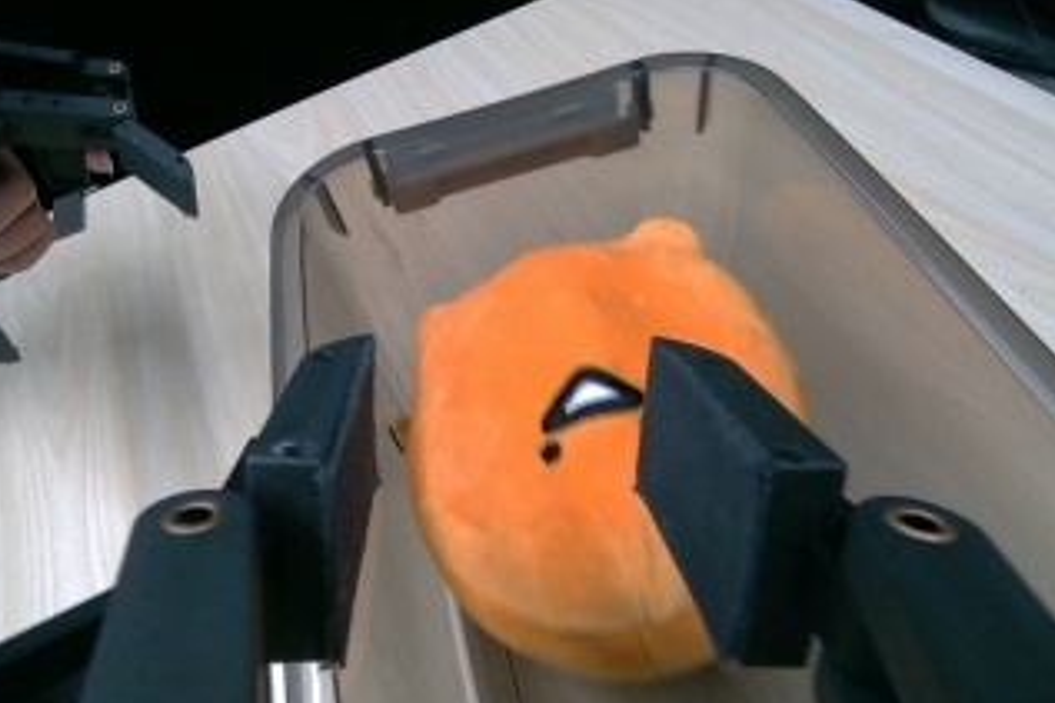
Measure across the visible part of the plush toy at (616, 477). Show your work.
True size ≈ 12.6 cm
Opposite edges: (556, 248), (668, 673)
Apparent size = √((668 − 556)² + (673 − 248)²) = 440 px
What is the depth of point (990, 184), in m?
0.343
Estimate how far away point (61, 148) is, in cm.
29.0
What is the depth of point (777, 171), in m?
0.222
